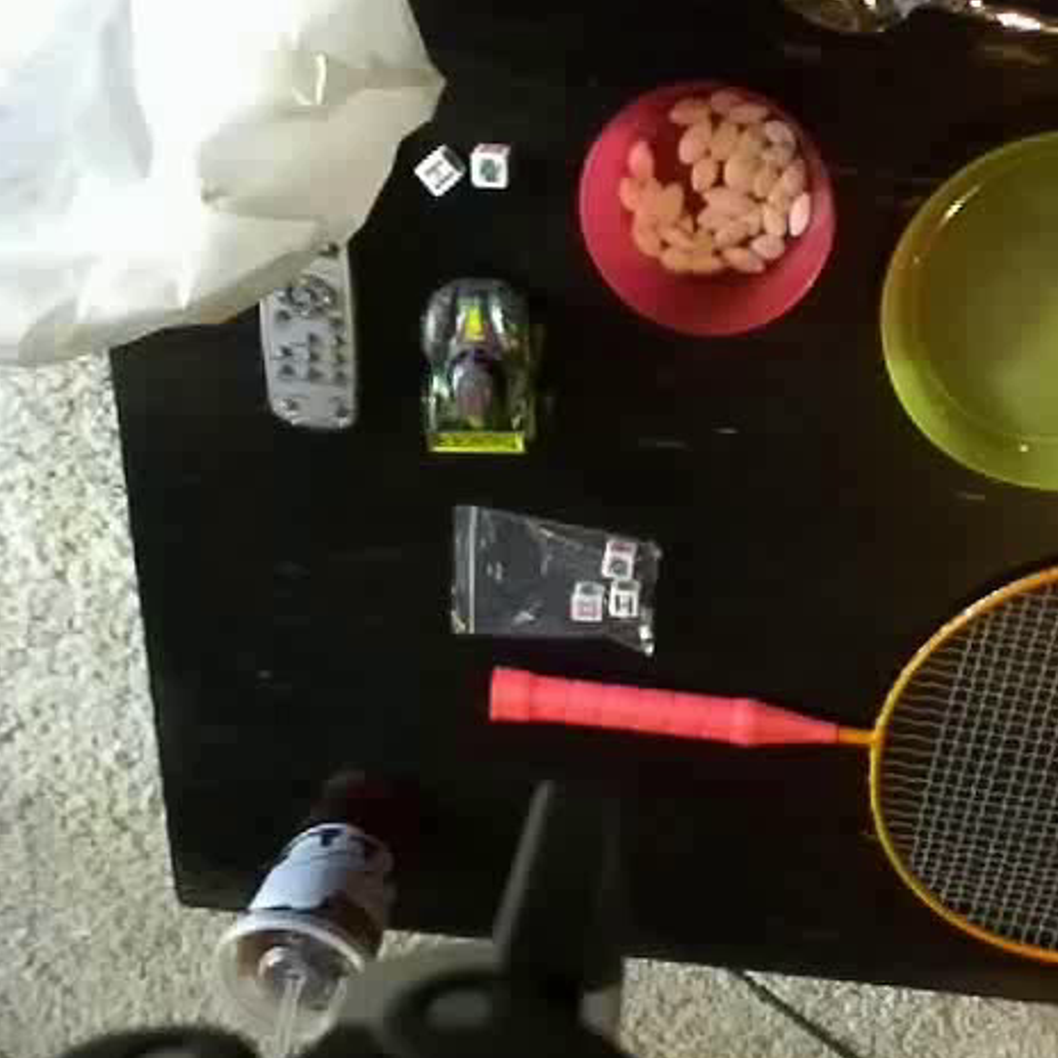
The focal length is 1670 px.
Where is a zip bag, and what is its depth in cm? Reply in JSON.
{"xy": [546, 580], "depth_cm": 94.8}
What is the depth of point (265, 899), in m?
0.945
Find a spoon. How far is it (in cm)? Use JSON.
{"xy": [979, 7], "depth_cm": 77.8}
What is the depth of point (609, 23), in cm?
79.4
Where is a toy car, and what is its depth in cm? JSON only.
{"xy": [477, 370], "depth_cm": 84.9}
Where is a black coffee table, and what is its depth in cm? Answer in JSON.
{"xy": [749, 477], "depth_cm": 91.0}
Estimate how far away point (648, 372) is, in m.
0.881
